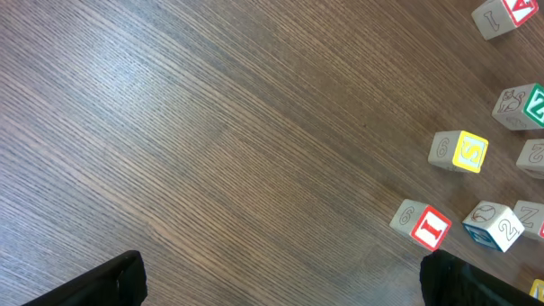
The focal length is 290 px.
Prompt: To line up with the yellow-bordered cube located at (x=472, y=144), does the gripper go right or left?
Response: right

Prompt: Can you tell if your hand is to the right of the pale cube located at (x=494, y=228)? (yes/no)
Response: No.

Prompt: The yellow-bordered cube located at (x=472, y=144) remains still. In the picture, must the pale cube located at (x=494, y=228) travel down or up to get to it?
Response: up

